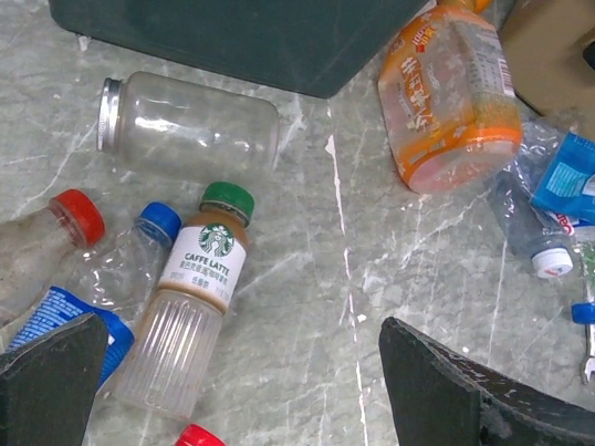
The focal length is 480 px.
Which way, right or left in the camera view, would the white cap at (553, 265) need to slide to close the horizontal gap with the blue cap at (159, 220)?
left

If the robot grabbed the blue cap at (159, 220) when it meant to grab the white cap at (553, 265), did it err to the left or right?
left

